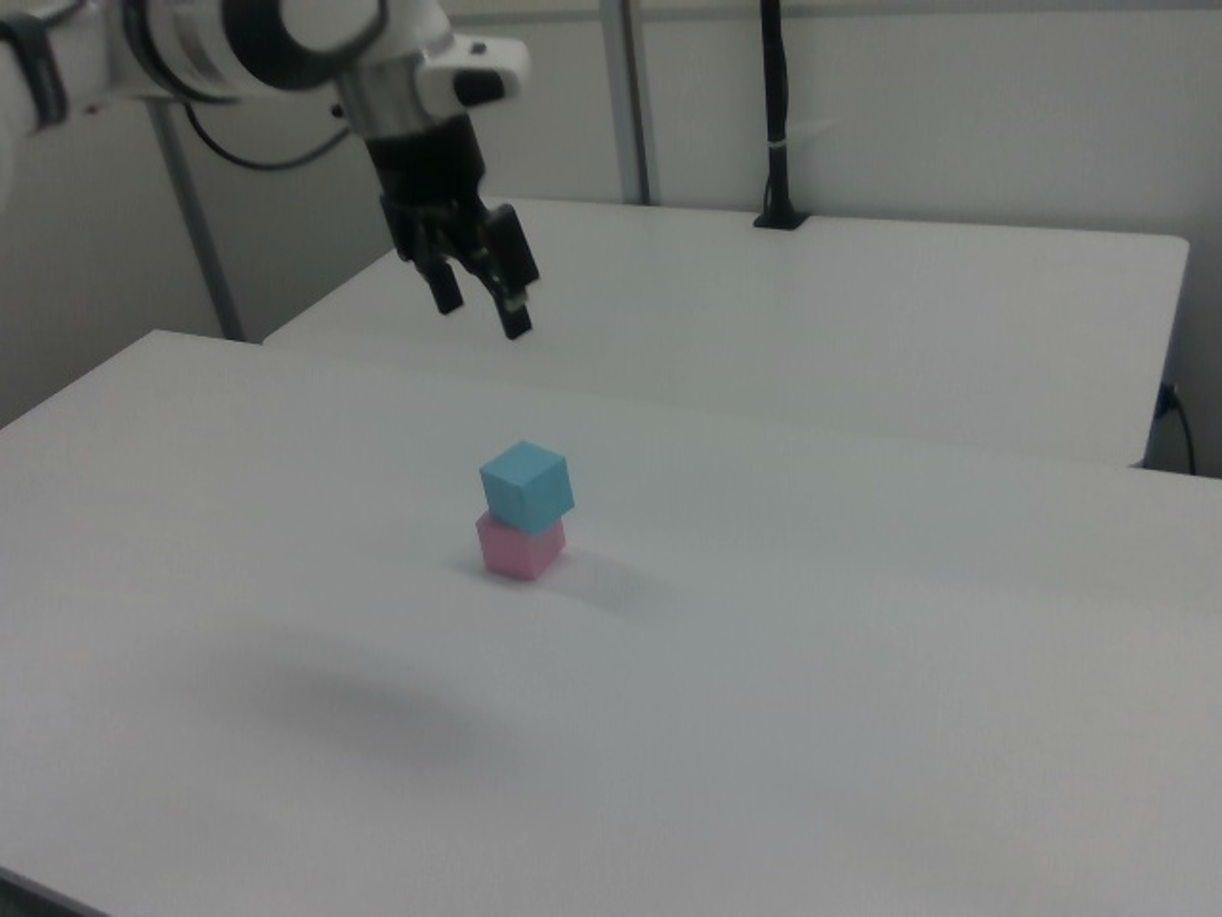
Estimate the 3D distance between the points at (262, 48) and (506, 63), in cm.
16.5
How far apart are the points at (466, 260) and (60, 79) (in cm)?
27.9
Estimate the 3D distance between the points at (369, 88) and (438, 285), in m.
0.19
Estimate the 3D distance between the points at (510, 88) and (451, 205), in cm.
9.7
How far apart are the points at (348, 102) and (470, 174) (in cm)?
9.5
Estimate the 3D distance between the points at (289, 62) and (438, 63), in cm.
11.3
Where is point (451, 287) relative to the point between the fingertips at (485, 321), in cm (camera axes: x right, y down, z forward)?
-3.0, -3.0, 2.2
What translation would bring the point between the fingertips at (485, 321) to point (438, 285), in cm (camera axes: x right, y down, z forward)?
-3.9, -3.0, 1.3
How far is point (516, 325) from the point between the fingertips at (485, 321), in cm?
5.6
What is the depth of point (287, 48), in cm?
66.4
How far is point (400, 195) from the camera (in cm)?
80.9
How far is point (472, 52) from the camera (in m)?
0.77
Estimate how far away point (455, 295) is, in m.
0.93
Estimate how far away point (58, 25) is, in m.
0.68
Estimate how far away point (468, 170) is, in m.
0.81
